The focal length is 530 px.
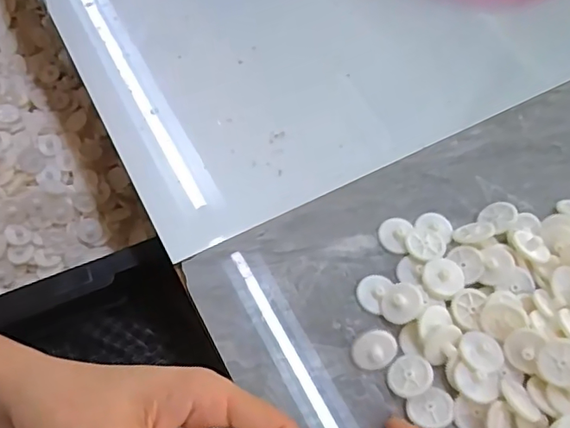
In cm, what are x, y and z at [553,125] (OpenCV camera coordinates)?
(17.7, -5.8, 34.7)

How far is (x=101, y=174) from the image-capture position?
473mm

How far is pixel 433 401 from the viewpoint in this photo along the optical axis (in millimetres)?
252

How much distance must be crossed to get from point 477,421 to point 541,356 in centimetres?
4.3

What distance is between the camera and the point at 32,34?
0.580 metres

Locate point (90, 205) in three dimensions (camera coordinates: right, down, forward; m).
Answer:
(-0.171, -0.007, 0.462)

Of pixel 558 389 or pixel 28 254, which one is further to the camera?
pixel 28 254

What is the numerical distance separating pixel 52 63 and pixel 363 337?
0.474m

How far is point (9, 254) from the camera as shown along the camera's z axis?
448 mm

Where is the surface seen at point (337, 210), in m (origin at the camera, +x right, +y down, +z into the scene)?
(0.031, -0.002, 0.308)

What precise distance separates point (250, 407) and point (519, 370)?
0.134 meters

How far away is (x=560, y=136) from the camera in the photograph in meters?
0.344

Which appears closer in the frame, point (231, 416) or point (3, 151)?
point (231, 416)

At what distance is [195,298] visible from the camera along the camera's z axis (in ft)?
0.910

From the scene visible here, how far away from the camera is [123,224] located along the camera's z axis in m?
0.472

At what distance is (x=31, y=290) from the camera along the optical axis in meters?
0.364

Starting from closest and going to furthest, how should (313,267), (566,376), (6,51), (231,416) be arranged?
(231,416)
(566,376)
(313,267)
(6,51)

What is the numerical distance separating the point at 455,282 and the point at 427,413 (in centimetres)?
6.8

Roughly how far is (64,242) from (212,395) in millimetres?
293

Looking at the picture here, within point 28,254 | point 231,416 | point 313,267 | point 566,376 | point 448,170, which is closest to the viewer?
point 231,416

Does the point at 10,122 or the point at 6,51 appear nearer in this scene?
the point at 10,122

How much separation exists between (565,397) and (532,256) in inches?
2.89

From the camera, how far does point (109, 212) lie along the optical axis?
1.559 feet
